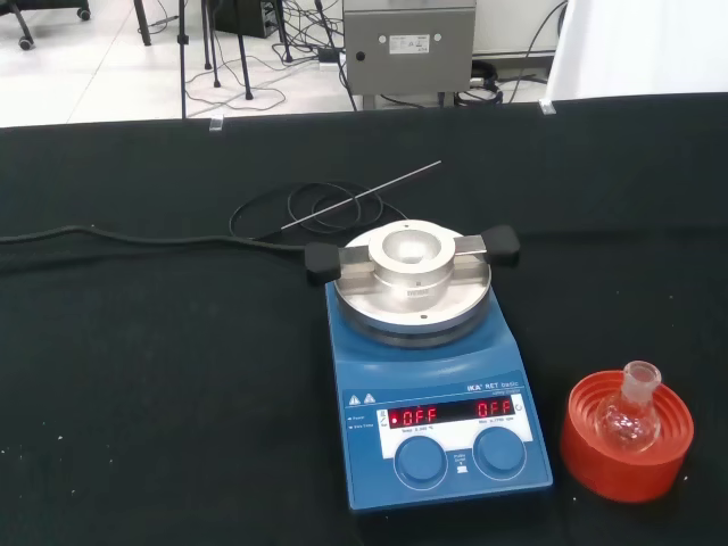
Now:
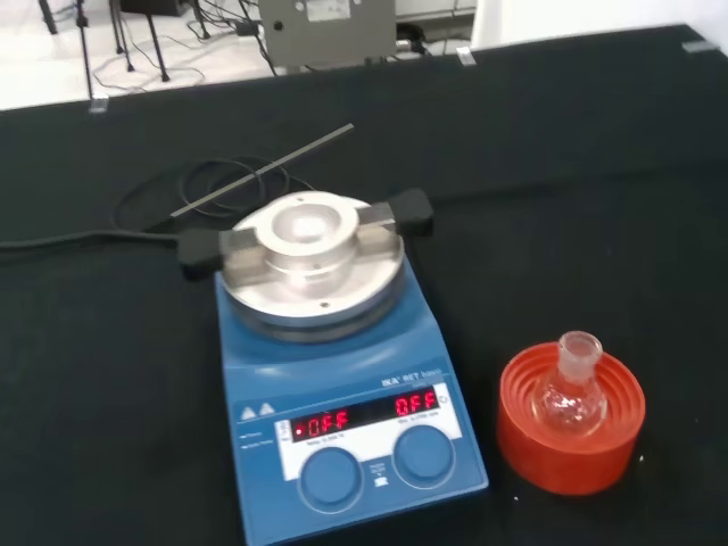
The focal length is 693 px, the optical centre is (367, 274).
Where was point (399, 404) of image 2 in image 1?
[480, 407]
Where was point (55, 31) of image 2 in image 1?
[149, 43]
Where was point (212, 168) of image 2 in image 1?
[315, 190]
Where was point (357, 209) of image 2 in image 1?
[455, 239]
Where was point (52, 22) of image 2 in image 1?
[148, 34]
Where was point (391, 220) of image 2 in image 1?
[483, 250]
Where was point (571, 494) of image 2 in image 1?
[623, 500]
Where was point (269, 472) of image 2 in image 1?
[370, 450]
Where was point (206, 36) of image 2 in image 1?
[289, 60]
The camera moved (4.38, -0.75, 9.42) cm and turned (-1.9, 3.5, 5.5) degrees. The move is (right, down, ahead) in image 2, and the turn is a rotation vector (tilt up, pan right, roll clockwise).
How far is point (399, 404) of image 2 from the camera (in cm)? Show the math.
Same point in image 1: (480, 407)
Lens distortion: small
Without the rotation = (480, 407) rotated by (1.9, -3.5, -5.5) degrees = (447, 373)
Parallax in x = 447 - 399 = 48 px
Pixels from centre = 447 - 367 = 80 px
Depth = (focal length × move right - pixels from centre × move ahead) / parallax = (693 × 4.38 - 80 × 9.42) / 48 = (3035.34 - 753.6) / 48 = 2281.74 / 48 = 47.5 cm
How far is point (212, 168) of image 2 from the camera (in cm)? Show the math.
Same point in image 1: (315, 190)
Lens distortion: small
Without the rotation = (315, 190) rotated by (1.9, -3.5, -5.5) degrees = (263, 173)
Parallax in x = 263 - 212 = 51 px
Pixels from centre = 263 - 367 = -104 px
Depth = (focal length × move right - pixels from centre × move ahead) / parallax = (693 × 4.38 - (-104) × 9.42) / 51 = (3035.34 - (-979.68)) / 51 = 4015.02 / 51 = 78.7 cm
